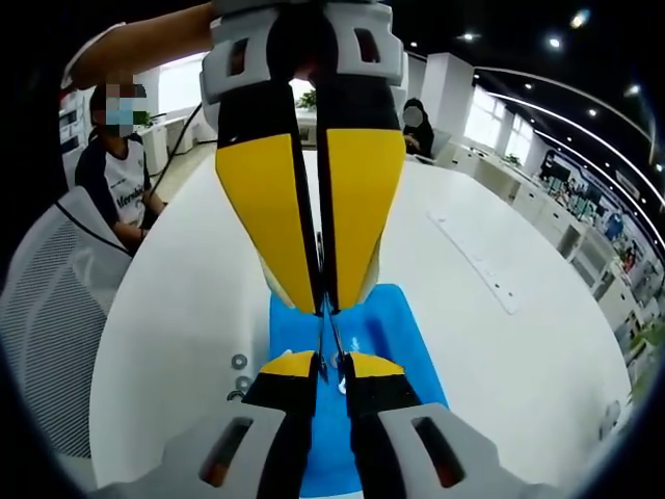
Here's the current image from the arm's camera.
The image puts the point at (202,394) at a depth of 14.0 centimeters.
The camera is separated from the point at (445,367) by 19.4 centimeters.
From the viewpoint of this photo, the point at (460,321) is 24.4 centimeters away.
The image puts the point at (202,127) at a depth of 324.0 centimeters.
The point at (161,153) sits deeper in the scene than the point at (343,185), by 223.6 centimeters.
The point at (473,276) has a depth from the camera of 31.7 centimeters.
